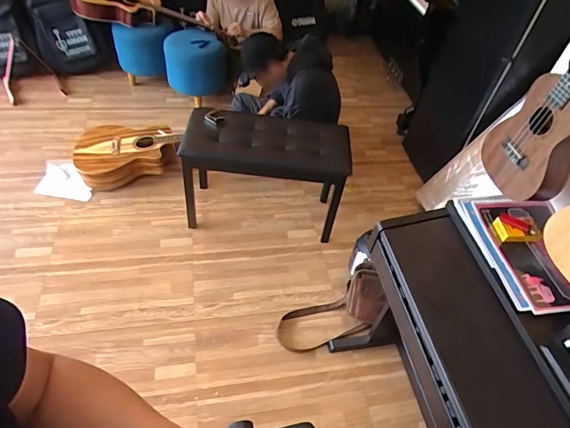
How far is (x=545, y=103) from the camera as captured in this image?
83.8 centimetres

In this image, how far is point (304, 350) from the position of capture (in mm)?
1526

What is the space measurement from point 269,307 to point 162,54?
1683 mm

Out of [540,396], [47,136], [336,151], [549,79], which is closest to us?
[540,396]

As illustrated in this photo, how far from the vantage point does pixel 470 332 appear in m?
0.863

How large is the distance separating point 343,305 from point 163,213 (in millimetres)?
957

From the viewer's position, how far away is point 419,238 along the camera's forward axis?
989mm

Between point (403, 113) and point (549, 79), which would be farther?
point (403, 113)

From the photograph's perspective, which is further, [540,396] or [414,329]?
[414,329]

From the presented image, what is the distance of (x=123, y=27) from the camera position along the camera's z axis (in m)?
2.436

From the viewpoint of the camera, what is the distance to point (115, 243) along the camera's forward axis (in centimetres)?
177.6

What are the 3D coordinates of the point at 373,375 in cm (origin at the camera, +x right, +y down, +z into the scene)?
(33.6, 61.4, 150.5)

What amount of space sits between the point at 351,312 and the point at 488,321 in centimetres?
84.4

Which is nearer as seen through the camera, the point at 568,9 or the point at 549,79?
the point at 549,79

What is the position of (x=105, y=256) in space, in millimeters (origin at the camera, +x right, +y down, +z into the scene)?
(-781, 185, 1727)

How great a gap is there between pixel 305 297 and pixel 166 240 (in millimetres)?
683

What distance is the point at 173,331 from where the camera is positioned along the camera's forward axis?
1.532 m

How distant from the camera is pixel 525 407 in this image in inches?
29.59

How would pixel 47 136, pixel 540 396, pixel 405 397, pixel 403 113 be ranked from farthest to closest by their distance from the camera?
pixel 403 113, pixel 47 136, pixel 405 397, pixel 540 396

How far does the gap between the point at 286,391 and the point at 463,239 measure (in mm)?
860

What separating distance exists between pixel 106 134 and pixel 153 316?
1083 mm

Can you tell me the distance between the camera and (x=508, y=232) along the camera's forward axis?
0.913 m

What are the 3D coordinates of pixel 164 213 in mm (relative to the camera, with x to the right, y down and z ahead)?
(-584, -1, 1924)
